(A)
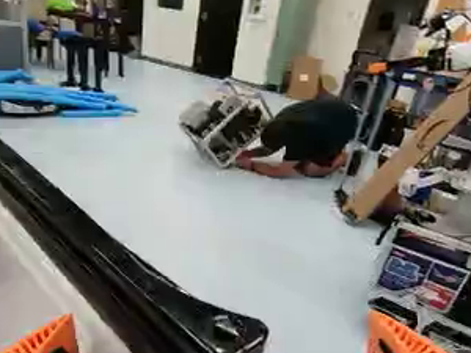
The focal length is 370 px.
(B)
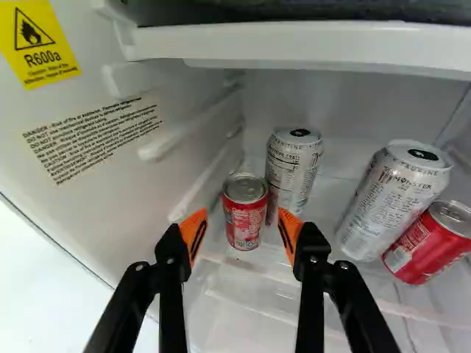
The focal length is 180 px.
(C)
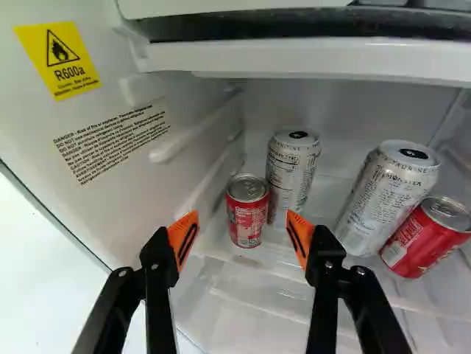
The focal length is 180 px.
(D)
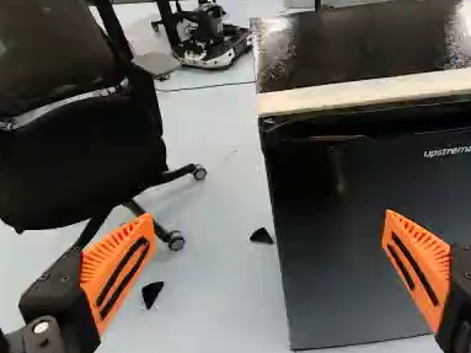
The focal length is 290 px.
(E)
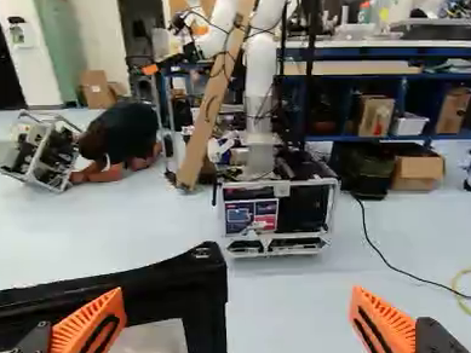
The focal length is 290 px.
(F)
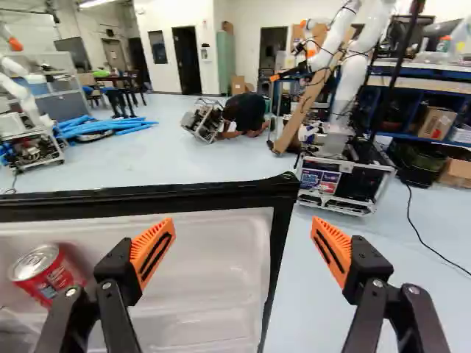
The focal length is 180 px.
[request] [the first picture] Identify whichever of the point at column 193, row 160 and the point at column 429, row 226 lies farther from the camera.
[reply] I think the point at column 193, row 160.
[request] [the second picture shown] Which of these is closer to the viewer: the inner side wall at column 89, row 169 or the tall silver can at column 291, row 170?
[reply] I'd say the inner side wall.
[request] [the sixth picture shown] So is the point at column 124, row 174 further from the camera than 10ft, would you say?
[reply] No
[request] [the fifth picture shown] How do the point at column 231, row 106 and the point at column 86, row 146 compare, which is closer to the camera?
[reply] It's the point at column 86, row 146.
